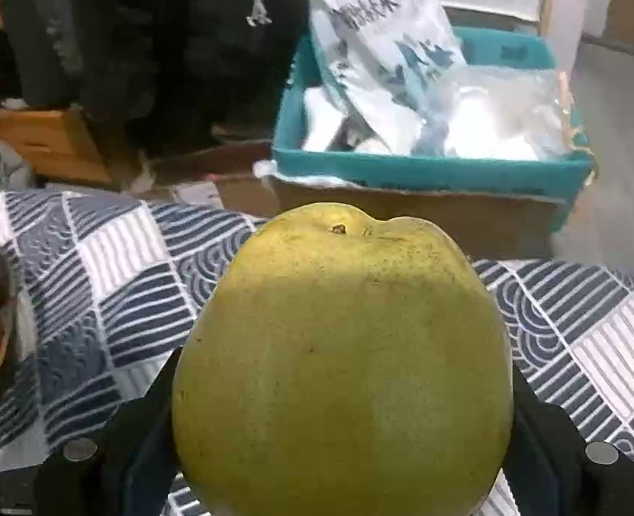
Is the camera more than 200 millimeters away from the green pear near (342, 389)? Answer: Nope
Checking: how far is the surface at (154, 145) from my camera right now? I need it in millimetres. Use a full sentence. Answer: Along the camera's viewing axis, the surface at (154, 145) is 895 millimeters out.
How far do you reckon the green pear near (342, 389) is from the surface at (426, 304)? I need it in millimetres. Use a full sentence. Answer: The distance from the green pear near (342, 389) to the surface at (426, 304) is 22 millimeters.
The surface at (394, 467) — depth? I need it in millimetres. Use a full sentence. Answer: The camera sees the surface at (394, 467) at a depth of 79 millimeters.
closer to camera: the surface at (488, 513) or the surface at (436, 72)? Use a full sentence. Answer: Comparing how far the surface at (488, 513) and the surface at (436, 72) are from the camera, the nearer is the surface at (488, 513).
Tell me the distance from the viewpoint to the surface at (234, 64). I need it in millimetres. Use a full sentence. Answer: From the look of it, the surface at (234, 64) is 604 millimeters from the camera.
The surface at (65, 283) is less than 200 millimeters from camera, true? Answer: Nope
